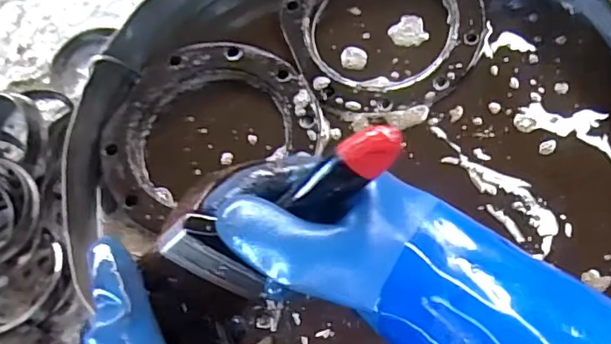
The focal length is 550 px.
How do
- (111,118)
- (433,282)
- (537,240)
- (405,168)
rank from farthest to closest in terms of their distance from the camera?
(111,118) > (405,168) > (537,240) > (433,282)

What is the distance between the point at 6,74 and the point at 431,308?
1104mm

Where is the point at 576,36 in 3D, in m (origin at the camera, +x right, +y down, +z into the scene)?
(0.289, -0.145, 0.569)

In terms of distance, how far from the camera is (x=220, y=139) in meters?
0.614

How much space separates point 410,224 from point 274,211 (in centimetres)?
7.2

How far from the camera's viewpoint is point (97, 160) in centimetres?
61.7

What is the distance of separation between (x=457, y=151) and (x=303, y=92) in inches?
6.94

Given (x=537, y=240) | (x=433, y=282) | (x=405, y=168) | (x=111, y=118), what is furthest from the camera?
(x=111, y=118)

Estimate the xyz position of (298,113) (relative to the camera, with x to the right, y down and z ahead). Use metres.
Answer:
(-0.004, -0.059, 0.594)

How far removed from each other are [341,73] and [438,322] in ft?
1.296

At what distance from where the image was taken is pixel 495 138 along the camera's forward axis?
0.539 meters

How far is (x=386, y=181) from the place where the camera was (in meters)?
0.299

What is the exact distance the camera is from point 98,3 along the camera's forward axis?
4.045 ft

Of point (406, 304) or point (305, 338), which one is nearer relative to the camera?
point (406, 304)

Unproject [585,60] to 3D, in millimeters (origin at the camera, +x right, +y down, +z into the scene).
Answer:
(295, -119, 558)

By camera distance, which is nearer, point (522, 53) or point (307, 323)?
point (307, 323)

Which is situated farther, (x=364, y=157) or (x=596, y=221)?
(x=596, y=221)

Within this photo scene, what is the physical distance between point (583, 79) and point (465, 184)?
0.579 ft

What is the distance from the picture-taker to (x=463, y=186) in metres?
0.519

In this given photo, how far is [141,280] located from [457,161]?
317mm

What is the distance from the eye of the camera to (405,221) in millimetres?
283

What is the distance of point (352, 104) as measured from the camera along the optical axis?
0.591m

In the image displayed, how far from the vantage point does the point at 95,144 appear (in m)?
0.615
